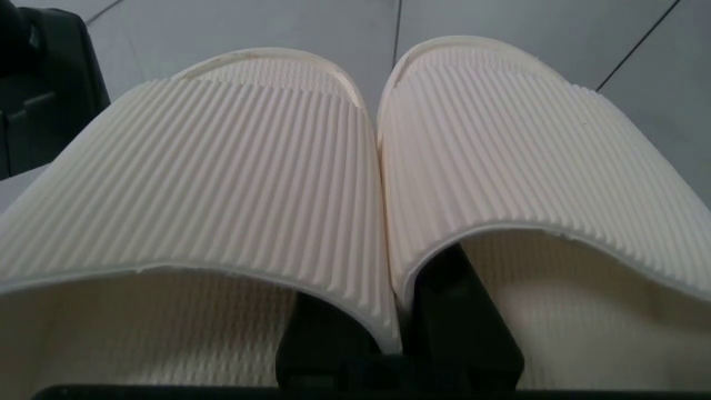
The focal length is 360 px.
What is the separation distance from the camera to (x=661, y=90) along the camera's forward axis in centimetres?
23.9

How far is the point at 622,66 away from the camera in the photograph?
0.838 ft

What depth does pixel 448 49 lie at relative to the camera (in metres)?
0.16

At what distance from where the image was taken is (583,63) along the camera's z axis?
0.28 metres

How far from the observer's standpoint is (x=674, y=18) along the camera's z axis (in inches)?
8.54

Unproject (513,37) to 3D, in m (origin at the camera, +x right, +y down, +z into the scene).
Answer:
(0.149, -0.150, 0.336)

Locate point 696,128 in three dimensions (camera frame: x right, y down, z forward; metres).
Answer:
(0.219, -0.045, 0.229)

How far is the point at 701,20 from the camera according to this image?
20.7cm

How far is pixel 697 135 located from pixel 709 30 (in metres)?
0.06

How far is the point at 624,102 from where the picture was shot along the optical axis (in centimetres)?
26.4

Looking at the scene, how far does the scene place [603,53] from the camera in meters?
0.26

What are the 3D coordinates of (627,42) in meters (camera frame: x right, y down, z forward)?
(0.188, -0.107, 0.246)

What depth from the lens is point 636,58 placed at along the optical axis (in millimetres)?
245
